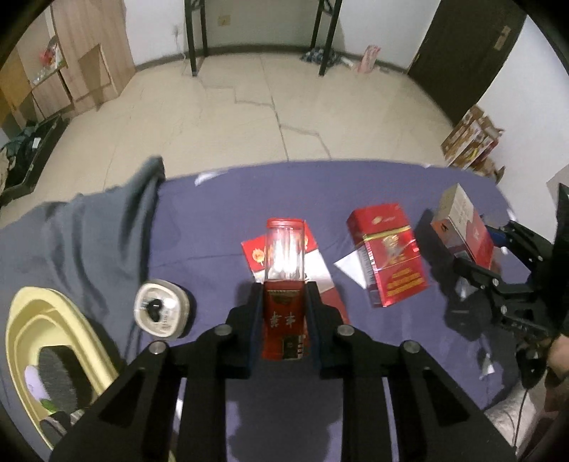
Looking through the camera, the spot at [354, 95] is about 107 cm away.
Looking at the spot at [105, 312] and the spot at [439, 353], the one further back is the spot at [439, 353].
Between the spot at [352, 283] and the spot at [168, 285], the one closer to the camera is the spot at [168, 285].
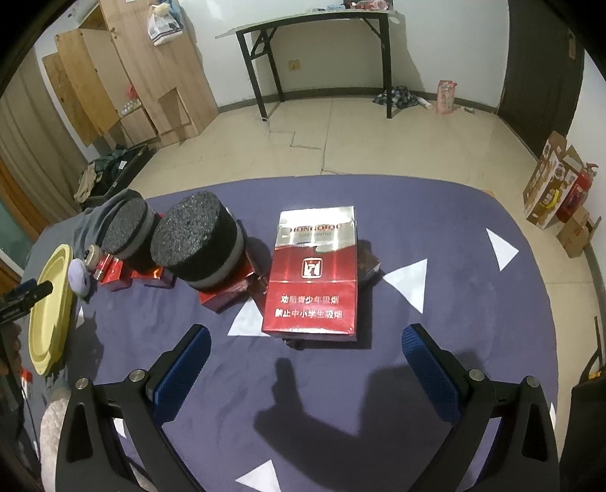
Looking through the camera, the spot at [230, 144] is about 134 cm away.
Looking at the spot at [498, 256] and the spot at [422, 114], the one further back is the spot at [422, 114].
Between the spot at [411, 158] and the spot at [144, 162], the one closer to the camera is the spot at [411, 158].
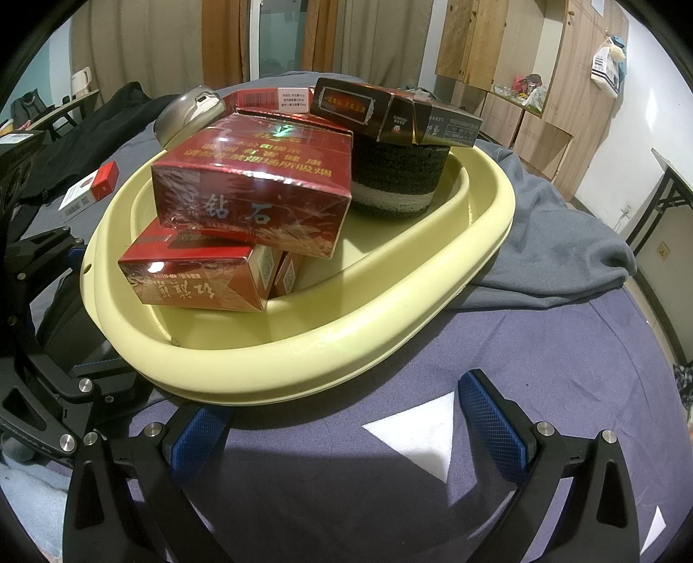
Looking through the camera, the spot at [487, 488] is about 8 cm away.
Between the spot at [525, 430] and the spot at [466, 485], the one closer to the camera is the spot at [525, 430].
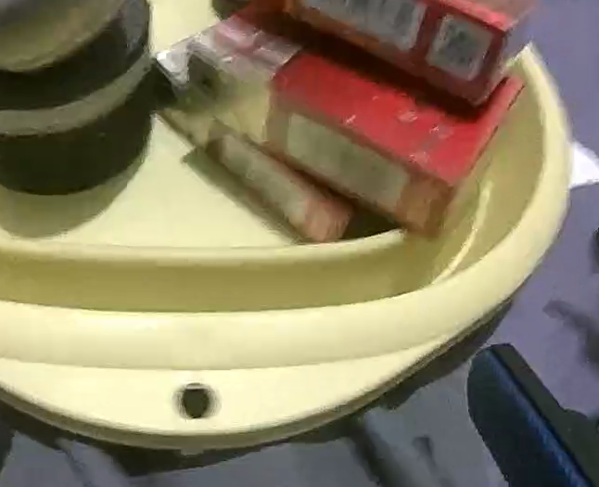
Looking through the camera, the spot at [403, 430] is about 14 cm away.
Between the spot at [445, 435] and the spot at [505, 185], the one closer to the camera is the spot at [445, 435].
